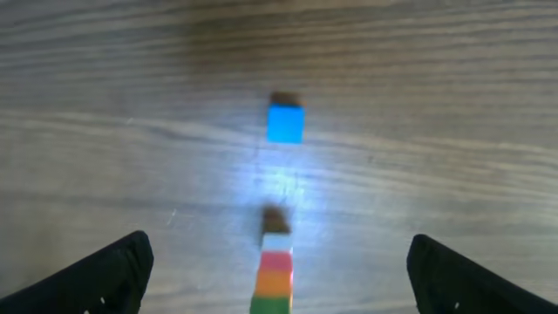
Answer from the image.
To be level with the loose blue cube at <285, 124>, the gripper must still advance 0.13 m.
